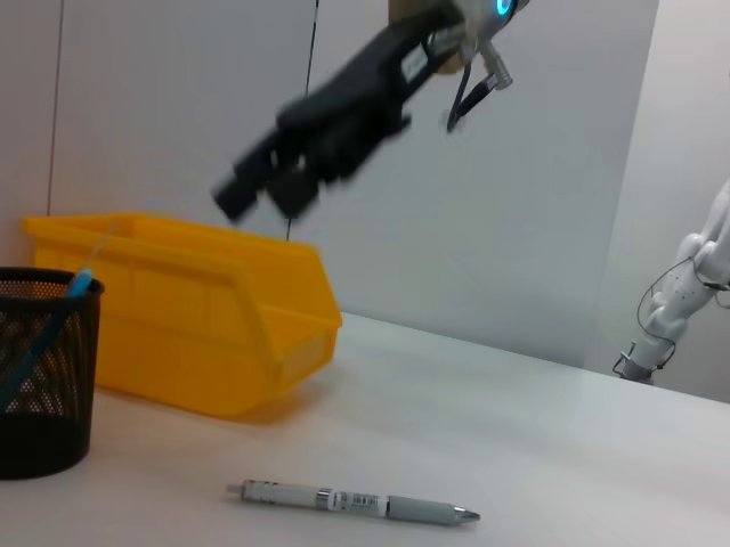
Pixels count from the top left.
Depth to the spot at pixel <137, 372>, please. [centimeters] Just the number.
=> 52.2
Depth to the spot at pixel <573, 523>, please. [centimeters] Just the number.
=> 43.8
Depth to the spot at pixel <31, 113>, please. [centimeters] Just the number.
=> 53.1
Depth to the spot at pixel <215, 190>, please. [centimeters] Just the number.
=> 77.4
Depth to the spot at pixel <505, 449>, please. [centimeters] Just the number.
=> 53.8
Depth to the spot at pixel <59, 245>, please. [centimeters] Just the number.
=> 51.9
